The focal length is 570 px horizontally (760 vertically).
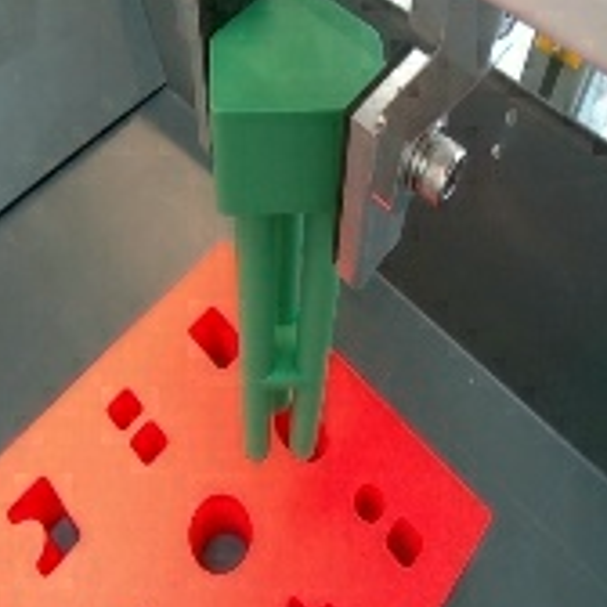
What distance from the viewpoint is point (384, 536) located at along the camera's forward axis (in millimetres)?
324

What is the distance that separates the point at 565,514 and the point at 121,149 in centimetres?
42.9

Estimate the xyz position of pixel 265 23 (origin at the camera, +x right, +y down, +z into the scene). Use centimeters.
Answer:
(-0.9, -5.2, 13.8)

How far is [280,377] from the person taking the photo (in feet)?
0.660

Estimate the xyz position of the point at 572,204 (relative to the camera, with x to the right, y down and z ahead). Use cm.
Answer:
(15.9, -4.4, 34.5)

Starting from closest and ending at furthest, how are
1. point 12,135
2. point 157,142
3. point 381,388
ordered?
point 381,388, point 12,135, point 157,142

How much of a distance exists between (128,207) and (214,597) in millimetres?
282

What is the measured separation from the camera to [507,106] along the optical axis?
0.347 metres

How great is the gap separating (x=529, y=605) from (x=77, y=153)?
457 mm

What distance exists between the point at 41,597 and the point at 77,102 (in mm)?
347

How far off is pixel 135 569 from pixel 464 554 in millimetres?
183

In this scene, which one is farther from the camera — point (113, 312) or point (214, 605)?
point (113, 312)

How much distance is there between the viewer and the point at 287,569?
12.27 inches

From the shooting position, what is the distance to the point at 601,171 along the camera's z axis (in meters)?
0.326

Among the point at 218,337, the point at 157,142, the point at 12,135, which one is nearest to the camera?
the point at 218,337

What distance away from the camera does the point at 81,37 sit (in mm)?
513

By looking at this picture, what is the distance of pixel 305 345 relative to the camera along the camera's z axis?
0.627ft

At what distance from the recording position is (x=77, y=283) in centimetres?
44.8

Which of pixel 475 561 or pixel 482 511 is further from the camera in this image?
pixel 475 561

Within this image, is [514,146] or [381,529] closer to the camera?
[381,529]

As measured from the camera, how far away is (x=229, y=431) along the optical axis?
347mm

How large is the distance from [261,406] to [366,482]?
151 mm

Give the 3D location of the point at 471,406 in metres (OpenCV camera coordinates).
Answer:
(0.123, 0.057, 0.423)
